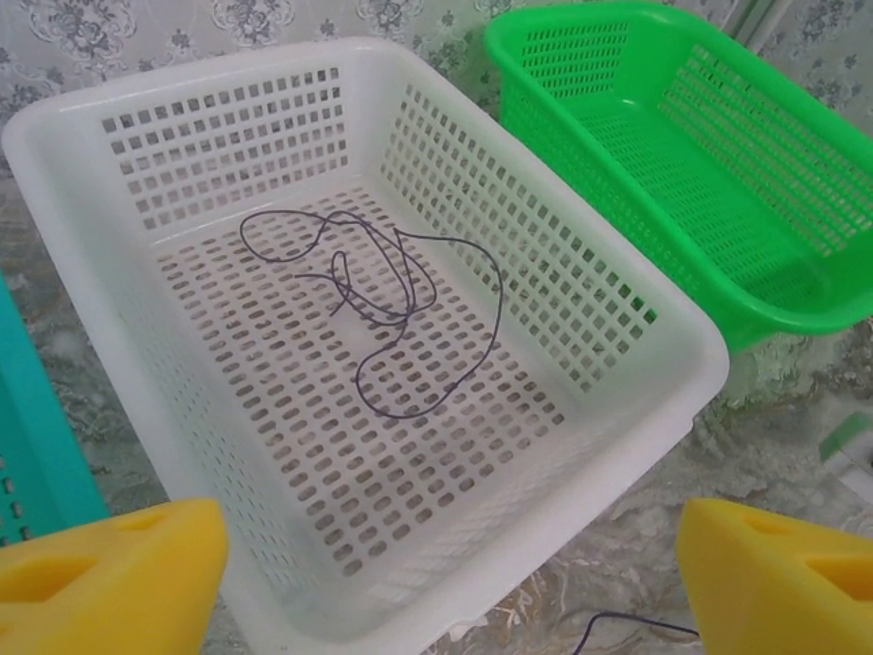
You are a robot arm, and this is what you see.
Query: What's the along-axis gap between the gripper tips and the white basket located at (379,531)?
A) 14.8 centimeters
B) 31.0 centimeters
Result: A)
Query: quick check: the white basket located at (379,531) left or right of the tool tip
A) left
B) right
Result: A)
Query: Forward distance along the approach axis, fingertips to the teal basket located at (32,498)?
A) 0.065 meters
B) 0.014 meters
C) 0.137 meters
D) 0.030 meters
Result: C)
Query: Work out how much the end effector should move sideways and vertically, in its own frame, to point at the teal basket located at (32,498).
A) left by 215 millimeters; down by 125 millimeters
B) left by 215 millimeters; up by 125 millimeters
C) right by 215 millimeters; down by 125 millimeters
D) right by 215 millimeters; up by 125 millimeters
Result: A)
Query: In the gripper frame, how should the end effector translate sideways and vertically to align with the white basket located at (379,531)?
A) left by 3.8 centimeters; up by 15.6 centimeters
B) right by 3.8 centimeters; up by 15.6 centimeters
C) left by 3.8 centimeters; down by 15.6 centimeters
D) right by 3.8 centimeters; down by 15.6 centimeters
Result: C)
